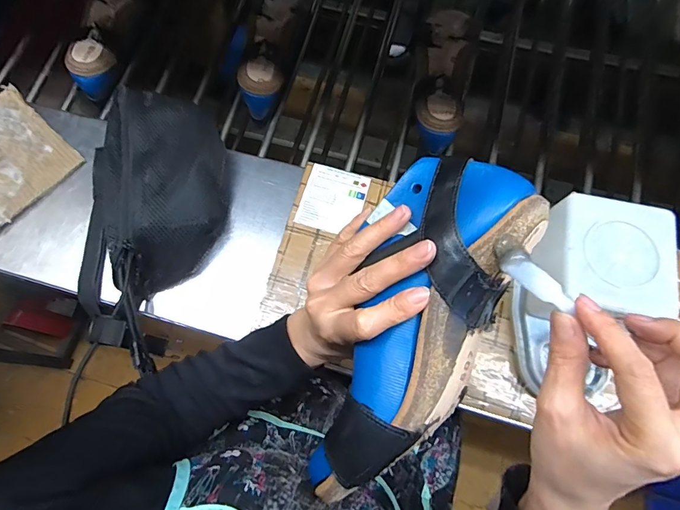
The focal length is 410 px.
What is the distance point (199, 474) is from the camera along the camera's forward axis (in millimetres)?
258

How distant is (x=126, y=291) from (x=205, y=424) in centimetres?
17.2

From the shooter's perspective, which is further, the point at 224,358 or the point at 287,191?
the point at 287,191

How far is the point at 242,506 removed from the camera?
0.754 ft

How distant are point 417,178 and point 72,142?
494 mm

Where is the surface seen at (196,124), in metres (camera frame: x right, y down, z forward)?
(-0.172, -0.156, 0.467)

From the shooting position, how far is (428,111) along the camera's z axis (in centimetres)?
55.5

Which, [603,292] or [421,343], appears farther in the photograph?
[603,292]

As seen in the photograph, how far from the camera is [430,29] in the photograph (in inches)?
23.39

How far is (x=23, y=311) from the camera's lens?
959 millimetres

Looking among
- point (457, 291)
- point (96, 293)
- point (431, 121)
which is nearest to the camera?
point (457, 291)

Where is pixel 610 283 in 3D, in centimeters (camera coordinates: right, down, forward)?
(23.4, 2.5, 38.1)

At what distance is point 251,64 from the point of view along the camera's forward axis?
554 mm

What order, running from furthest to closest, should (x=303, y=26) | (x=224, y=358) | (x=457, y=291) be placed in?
(x=303, y=26) > (x=224, y=358) > (x=457, y=291)

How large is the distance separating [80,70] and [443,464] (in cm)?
72.5

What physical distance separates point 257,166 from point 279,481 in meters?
0.38

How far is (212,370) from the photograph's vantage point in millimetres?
366

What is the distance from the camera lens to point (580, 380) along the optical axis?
0.24 metres

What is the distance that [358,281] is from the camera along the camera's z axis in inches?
10.23

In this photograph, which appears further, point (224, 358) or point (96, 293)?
point (96, 293)

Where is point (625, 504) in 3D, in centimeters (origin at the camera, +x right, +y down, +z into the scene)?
(78.6, 69.5, 122.0)

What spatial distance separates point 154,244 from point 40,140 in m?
0.27

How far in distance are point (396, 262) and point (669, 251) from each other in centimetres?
30.1
